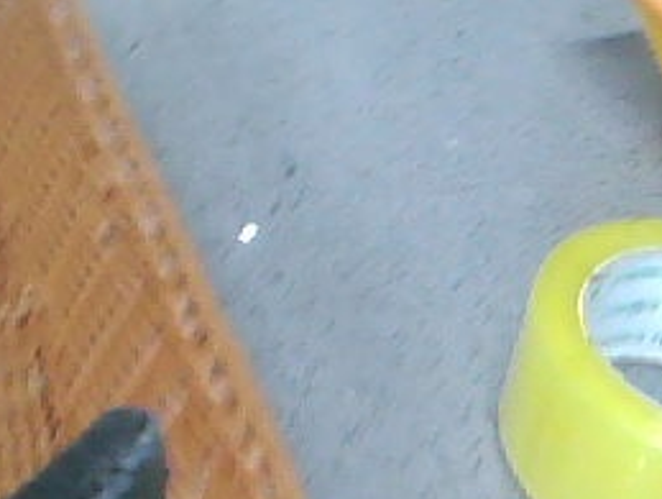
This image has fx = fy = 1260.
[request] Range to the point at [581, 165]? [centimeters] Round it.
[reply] around 51 cm
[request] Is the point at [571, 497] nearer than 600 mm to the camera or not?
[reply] yes
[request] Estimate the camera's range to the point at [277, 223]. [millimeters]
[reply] around 462 mm
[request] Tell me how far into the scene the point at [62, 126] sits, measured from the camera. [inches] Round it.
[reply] around 16 in
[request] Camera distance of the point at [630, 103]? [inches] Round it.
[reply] around 21 in
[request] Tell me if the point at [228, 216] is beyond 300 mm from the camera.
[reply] yes
